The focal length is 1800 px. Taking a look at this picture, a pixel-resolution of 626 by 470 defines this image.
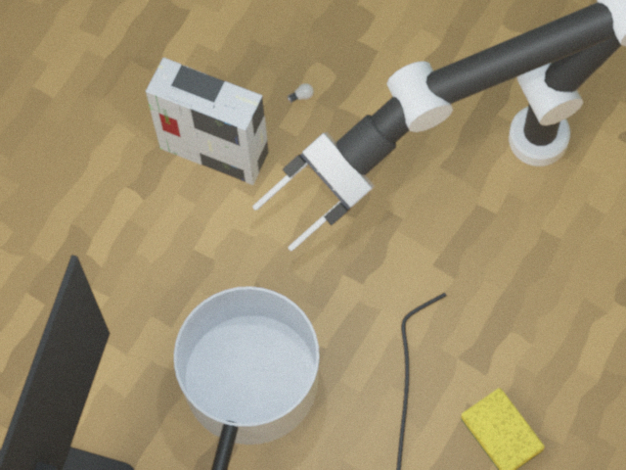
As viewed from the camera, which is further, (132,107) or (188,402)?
(132,107)

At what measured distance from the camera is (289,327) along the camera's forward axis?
261.2 centimetres

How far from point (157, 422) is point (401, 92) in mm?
583

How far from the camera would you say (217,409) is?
2.571 metres

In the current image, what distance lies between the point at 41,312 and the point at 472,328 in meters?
0.629

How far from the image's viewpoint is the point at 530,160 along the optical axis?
8.786ft

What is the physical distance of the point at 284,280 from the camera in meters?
2.642

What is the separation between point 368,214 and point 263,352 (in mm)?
262

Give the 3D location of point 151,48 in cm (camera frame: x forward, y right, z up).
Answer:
(278.1, -25.0, 28.8)

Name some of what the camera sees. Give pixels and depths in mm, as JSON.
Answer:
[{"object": "pot", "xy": [247, 367], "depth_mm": 2592}, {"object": "sponge", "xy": [502, 432], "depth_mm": 2529}]

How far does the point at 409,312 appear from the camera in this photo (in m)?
2.614

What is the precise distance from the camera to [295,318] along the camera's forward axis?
2551 millimetres

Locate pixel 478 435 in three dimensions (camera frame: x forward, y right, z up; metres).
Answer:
(2.528, 0.233, -0.281)

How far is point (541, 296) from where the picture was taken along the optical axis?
2625 mm

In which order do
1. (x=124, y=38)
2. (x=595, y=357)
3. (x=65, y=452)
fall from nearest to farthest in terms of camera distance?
(x=65, y=452) < (x=595, y=357) < (x=124, y=38)

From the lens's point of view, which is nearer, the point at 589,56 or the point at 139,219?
the point at 589,56

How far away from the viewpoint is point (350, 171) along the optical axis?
8.314ft

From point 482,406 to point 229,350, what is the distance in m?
0.373
